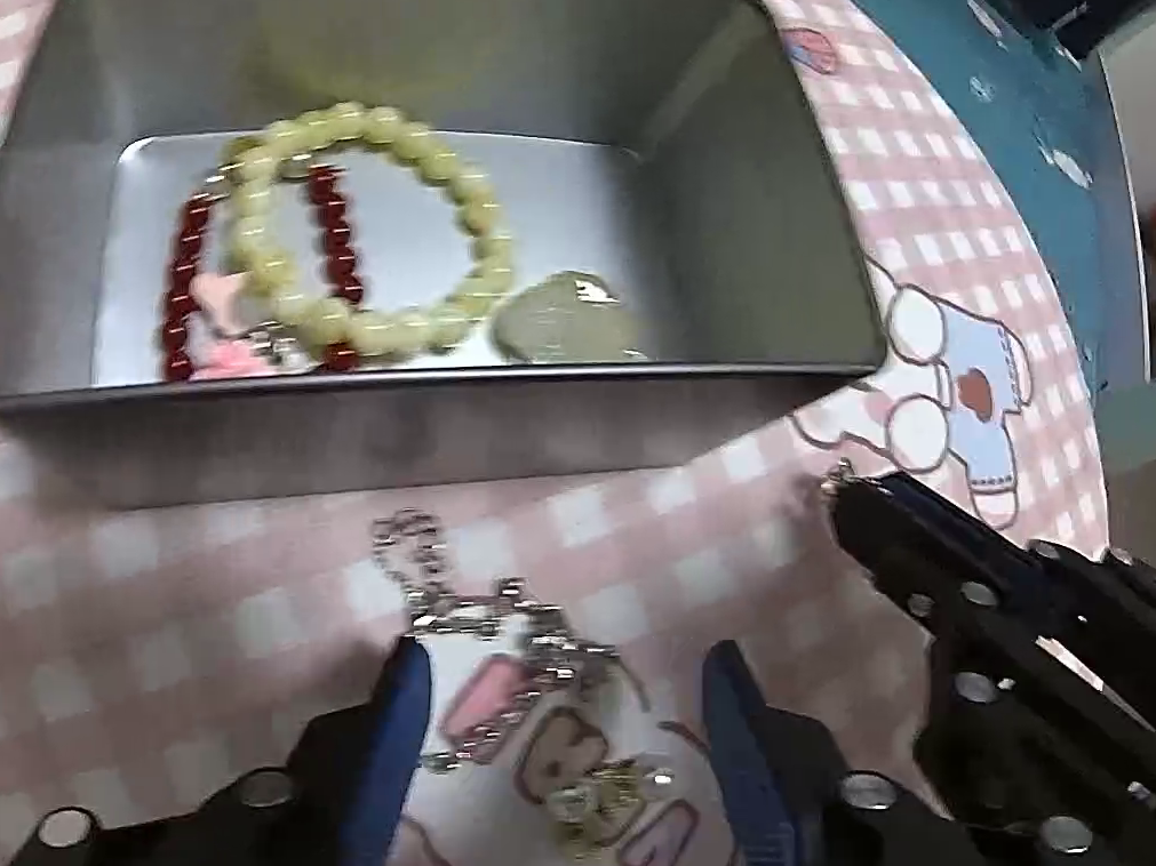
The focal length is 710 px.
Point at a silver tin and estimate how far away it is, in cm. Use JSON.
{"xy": [429, 402], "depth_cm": 9.1}
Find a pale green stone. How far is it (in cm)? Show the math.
Pixel: (566, 317)
Edge pixels: (494, 317), (635, 317)
Apparent size = 635 - 494 = 141 px
Real size ≈ 3.4 cm
Distance = focal length × real size / apparent size = 710 × 3.4 / 141 = 17.1 cm
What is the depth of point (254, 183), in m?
0.133
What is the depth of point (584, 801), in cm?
14.6
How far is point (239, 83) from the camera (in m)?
0.131
